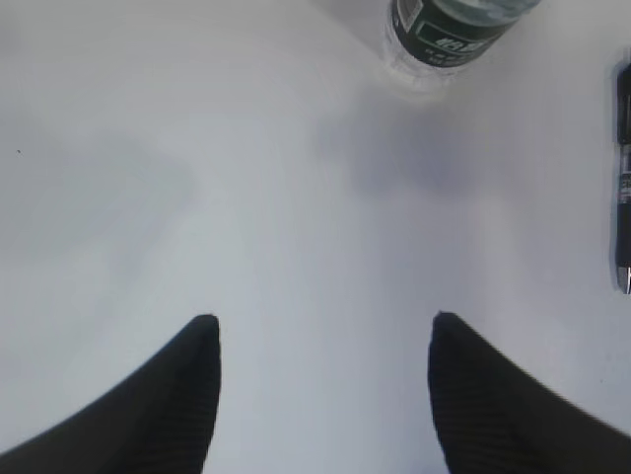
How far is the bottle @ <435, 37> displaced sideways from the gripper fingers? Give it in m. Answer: 0.051 meters right
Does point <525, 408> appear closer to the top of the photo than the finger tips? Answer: No
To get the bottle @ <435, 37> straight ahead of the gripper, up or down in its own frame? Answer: Up
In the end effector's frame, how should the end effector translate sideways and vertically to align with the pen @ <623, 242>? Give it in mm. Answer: 173 millimeters right and 39 millimeters down
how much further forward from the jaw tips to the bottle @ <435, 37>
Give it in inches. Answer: About 5.3 inches
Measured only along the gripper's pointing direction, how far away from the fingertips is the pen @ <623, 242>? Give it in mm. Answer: About 158 millimeters
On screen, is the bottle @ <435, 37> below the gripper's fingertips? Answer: No
